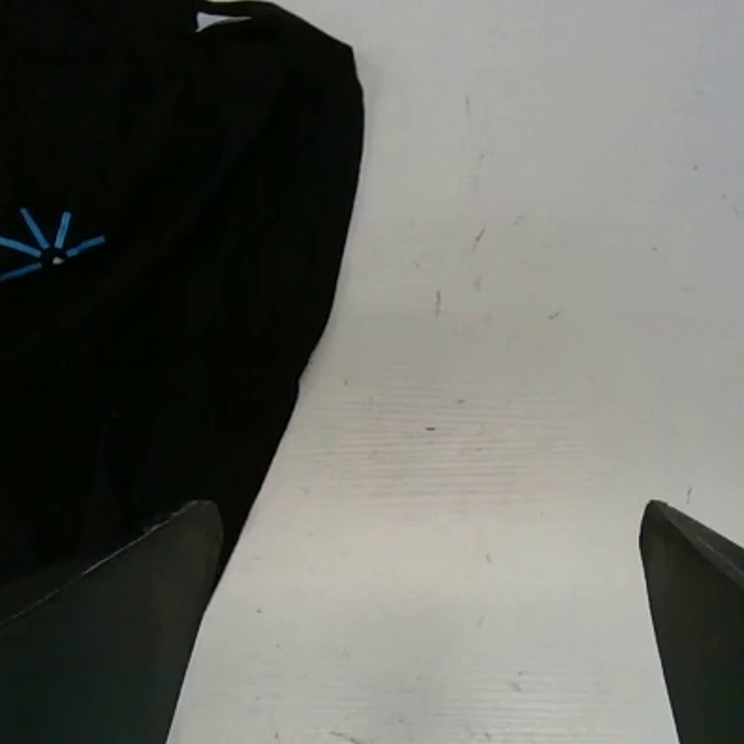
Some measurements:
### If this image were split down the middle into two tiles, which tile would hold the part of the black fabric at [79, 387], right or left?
left

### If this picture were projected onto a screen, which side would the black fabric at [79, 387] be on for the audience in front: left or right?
left

